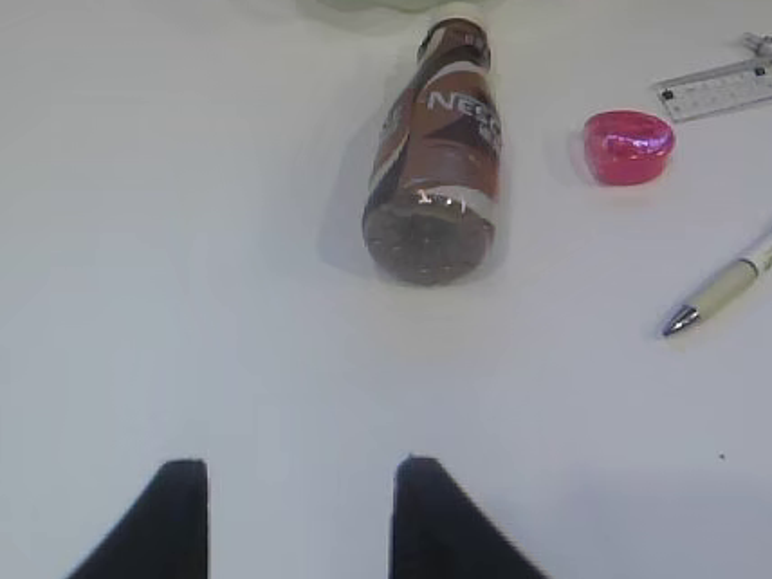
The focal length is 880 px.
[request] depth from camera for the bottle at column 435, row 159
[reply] Around 38.0 cm
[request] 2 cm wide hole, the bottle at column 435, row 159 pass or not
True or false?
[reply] False
